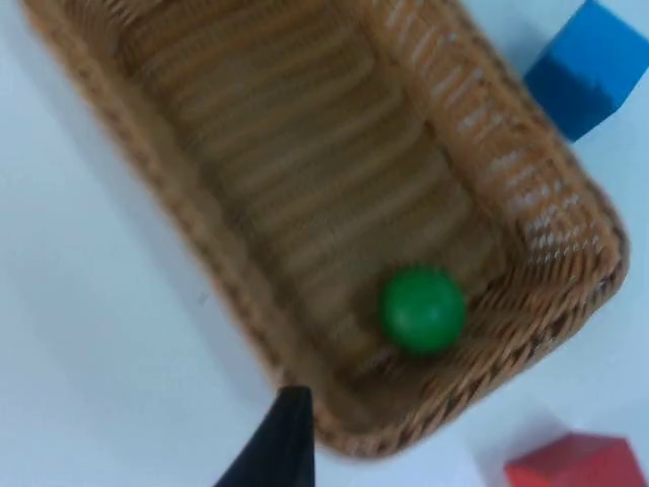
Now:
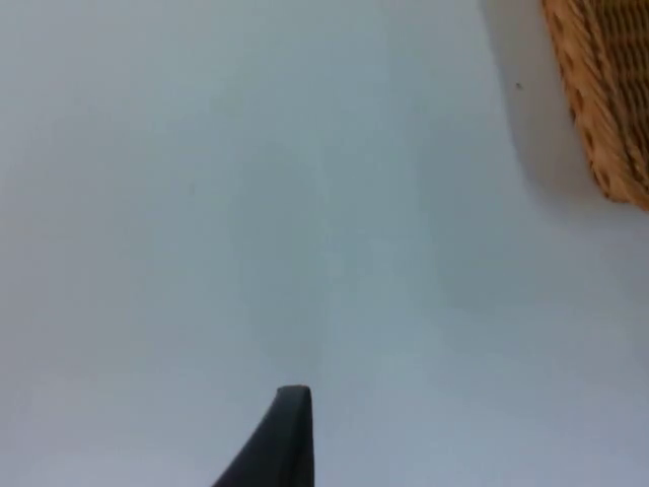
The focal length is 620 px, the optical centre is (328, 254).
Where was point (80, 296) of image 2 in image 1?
out of view
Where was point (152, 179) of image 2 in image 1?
out of view
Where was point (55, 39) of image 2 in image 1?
out of view
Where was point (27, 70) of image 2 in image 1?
out of view
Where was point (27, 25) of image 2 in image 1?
out of view
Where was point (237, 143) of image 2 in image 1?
out of view
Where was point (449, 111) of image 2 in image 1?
[118, 357]
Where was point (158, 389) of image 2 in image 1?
out of view
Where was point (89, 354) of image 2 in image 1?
out of view
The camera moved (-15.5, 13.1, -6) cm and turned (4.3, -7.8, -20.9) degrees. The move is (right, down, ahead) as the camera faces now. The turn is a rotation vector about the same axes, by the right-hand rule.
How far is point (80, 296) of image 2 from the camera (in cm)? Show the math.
In image 1: out of view, so can't triangulate
Depth by eye: about 34.3 cm
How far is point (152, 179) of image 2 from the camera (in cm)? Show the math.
In image 1: out of view, so can't triangulate
Depth by eye: about 36.1 cm
